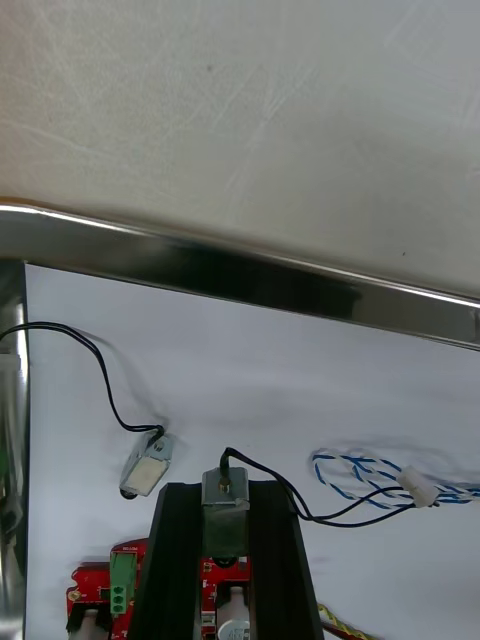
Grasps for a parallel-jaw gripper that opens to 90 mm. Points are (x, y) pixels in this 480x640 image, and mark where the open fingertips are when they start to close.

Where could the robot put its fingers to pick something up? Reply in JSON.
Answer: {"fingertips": [[105, 438], [185, 481]]}

